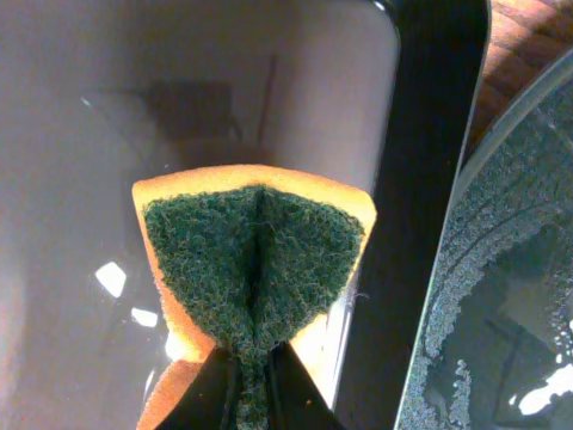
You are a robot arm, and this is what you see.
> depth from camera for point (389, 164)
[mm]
164
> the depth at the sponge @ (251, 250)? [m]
0.094
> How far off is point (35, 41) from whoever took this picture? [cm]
12.2
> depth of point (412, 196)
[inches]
6.2
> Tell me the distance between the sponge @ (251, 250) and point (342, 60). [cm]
9.3
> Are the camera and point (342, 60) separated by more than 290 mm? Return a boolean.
False
